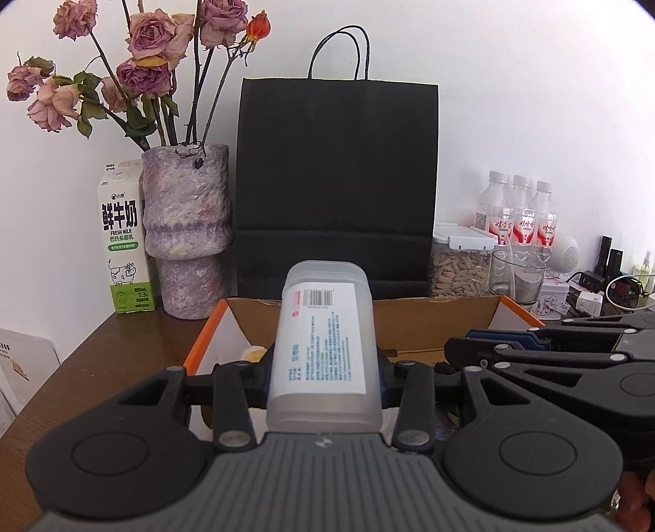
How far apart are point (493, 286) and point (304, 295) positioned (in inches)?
14.84

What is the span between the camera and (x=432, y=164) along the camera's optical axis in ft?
1.136

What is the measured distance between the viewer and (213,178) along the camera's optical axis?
36.2 centimetres

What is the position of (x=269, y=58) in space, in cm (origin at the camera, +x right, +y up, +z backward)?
(-8.9, 34.2, -39.1)

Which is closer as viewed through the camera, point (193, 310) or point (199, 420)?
point (199, 420)

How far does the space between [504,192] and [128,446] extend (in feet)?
1.827

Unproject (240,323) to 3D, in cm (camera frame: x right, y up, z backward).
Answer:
(-9.0, -5.3, -31.7)

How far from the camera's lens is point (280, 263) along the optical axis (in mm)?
389

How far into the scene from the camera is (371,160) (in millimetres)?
353

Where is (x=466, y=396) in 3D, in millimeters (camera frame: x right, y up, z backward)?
(42, -37, -79)

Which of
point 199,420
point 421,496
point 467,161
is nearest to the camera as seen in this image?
point 421,496

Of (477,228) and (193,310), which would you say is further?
(477,228)

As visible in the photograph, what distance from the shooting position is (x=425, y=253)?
0.386 m

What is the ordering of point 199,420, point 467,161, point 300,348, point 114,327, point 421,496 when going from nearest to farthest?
1. point 421,496
2. point 300,348
3. point 199,420
4. point 114,327
5. point 467,161

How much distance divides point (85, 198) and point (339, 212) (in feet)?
1.585

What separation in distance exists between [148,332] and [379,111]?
0.419m

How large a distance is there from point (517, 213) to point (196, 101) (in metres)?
0.522

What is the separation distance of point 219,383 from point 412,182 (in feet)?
1.115

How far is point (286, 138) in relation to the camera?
0.344 metres

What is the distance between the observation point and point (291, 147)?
0.348 metres

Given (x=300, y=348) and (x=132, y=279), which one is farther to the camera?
(x=132, y=279)

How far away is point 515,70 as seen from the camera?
403mm

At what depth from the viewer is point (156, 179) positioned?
33.0 centimetres
